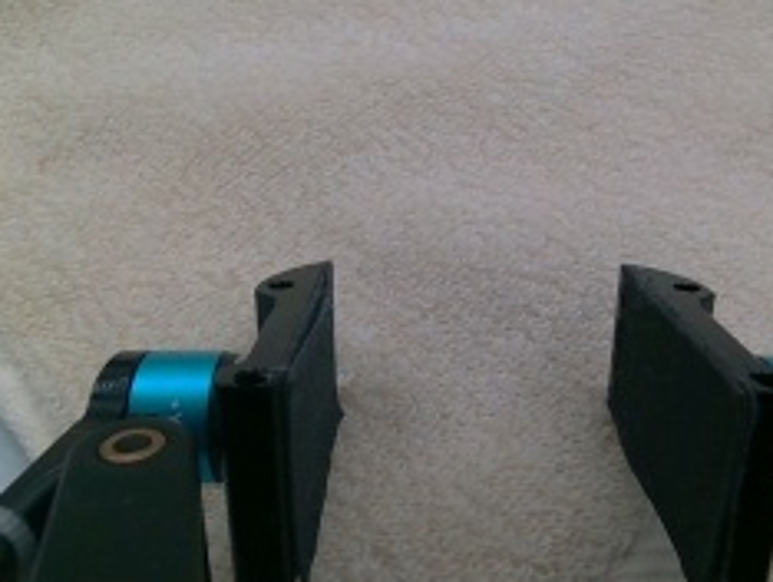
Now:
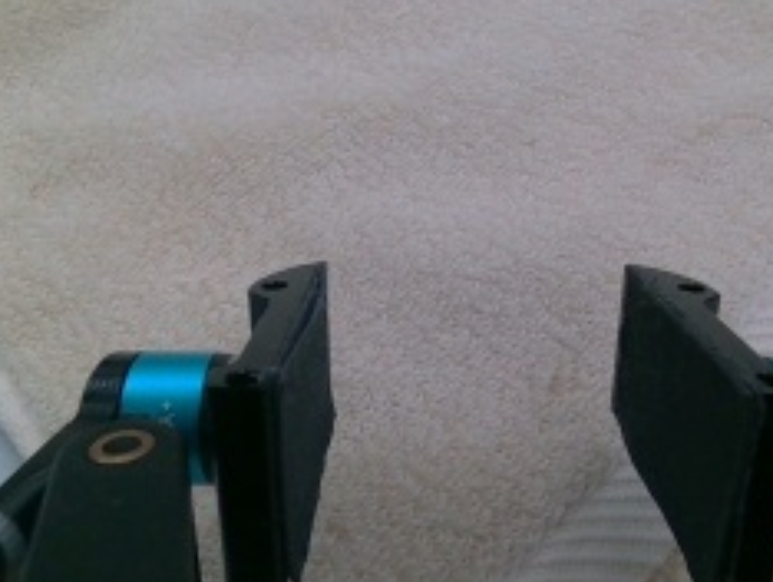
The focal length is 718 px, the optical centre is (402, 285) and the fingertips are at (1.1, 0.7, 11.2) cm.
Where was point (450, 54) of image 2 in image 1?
[501, 26]
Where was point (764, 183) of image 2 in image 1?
out of view
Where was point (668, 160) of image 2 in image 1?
[740, 151]
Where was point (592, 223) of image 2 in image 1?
[659, 219]
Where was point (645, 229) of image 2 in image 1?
[716, 228]
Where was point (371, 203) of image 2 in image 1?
[416, 189]
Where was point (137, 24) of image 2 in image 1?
out of view
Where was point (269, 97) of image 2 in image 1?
[302, 67]
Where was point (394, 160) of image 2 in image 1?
[441, 141]
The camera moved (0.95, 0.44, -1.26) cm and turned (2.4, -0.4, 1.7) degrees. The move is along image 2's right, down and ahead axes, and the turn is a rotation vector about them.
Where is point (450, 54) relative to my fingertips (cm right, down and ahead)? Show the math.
Same point in image 1: (501, 26)
Lens distortion: small
With the camera's turn undone = (501, 26) rotated by (-2.4, 0.4, -1.7) degrees = (497, 56)
Parallax in x = 497 - 450 = 47 px
Pixels from centre = 497 - 402 = 95 px
Depth = (focal length * move right - pixels from centre * move ahead) / parallax = (718 * 0.95 - 95 * (-1.26)) / 47 = (682.1 - (-119.7)) / 47 = 801.8 / 47 = 17.1 cm
Right of the camera = (x - centre x) * depth / focal length = (450 - 402) * 17.1 / 718 = 1.1 cm
Down from the camera = (y - centre y) * depth / focal length = (54 - 285) * 17.1 / 718 = -5.5 cm
Offset = (right, down, depth) - fingertips = (1.1, -5.5, 17.1) - (1.1, 0.7, 11.2) = (0.0, -6.2, 5.9) cm
Between the fingers? no
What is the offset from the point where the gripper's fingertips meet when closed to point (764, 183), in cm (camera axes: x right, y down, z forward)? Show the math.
Same point in image 1: out of view, so can't triangulate
Depth ~ 15.2 cm
Right of the camera = (x - centre x) * depth / focal length = (764 - 402) * 15.2 / 718 = 7.7 cm
Down from the camera = (y - centre y) * depth / focal length = (183 - 285) * 15.2 / 718 = -2.2 cm
Offset = (right, down, depth) - fingertips = (7.7, -2.2, 15.2) - (1.1, 0.7, 11.2) = (6.6, -2.9, 4.0) cm
Between the fingers? no
